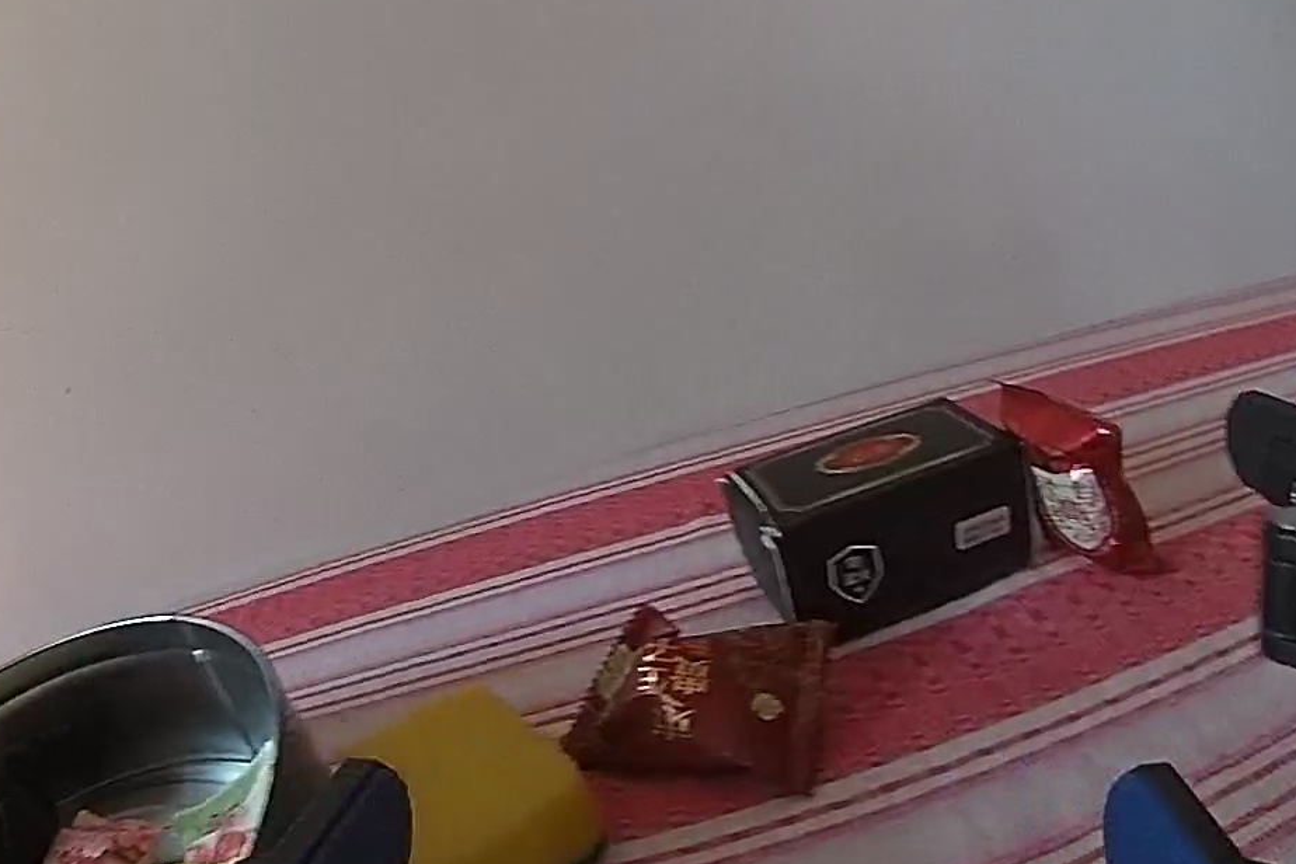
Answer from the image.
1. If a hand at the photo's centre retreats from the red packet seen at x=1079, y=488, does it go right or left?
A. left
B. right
A
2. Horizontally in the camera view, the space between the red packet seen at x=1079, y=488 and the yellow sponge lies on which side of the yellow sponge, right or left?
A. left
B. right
B
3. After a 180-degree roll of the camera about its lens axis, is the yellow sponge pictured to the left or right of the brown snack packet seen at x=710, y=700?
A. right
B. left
A
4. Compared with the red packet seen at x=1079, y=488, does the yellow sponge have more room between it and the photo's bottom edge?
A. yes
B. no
B
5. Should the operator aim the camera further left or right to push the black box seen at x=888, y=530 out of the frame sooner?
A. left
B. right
A
